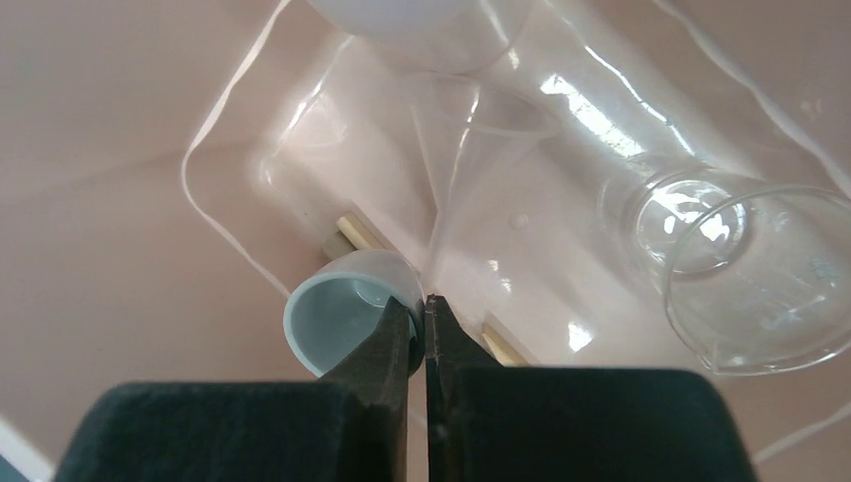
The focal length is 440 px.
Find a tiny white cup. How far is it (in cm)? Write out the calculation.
Position in the image: (335, 319)
Edges: (285, 335), (417, 279)
Apparent size = √((417 − 285)² + (335 − 279)²) = 143 px
Actual size ≈ 4.4 cm
Depth = focal length × actual size ÷ apparent size = 440 × 4.4 ÷ 143 = 13.5 cm
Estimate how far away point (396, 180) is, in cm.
21.5
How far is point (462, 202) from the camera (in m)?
0.211
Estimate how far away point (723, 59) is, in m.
0.172
